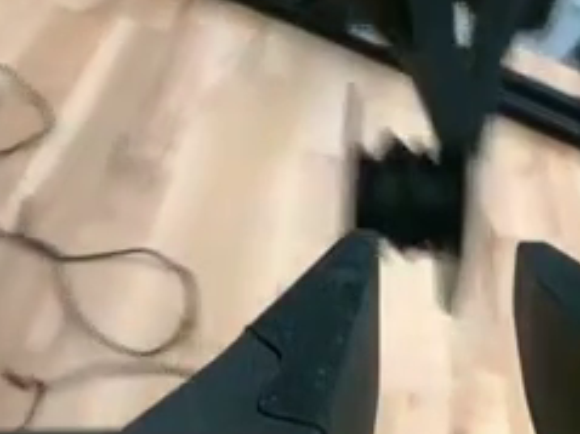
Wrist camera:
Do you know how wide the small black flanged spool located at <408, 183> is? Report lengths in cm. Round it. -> I'd say 3 centimeters.
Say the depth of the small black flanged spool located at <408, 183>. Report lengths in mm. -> Estimated at 228 millimeters.
